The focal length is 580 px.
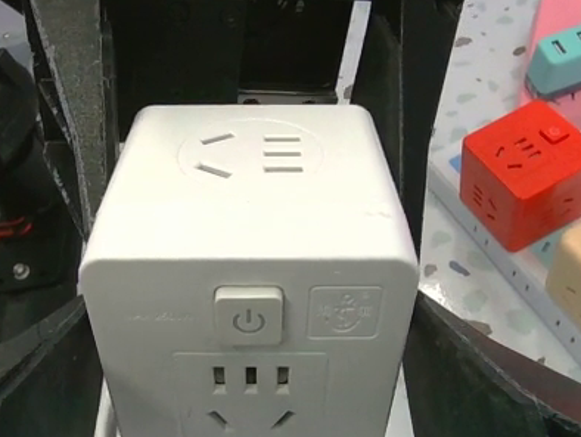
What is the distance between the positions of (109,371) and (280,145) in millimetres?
58

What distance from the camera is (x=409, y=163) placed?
0.142 metres

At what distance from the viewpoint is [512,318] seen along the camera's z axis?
0.387 m

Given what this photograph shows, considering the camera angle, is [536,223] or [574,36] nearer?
[536,223]

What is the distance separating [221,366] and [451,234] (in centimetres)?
34.7

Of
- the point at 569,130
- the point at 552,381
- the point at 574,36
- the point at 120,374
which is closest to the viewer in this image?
the point at 552,381

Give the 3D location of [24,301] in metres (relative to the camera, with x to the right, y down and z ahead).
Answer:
(-0.217, 0.068, 0.459)

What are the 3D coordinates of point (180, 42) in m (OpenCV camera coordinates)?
(-0.031, -0.050, 0.164)

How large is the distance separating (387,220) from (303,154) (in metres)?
0.026

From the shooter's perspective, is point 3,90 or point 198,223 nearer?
point 198,223

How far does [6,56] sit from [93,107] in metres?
0.347

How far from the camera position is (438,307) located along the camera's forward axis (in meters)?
0.130

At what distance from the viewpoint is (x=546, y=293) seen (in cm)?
36.1

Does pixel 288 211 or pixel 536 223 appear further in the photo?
pixel 536 223

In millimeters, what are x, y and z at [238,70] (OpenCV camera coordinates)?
(-16, -44, 173)

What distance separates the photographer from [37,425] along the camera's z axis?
95mm

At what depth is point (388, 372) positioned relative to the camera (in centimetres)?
11.4

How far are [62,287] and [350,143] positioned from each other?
1.297ft

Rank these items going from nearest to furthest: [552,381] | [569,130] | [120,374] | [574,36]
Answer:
[552,381]
[120,374]
[569,130]
[574,36]

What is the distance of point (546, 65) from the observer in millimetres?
412

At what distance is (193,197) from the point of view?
0.360 feet

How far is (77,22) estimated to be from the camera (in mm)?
126

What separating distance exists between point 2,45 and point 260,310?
720 millimetres
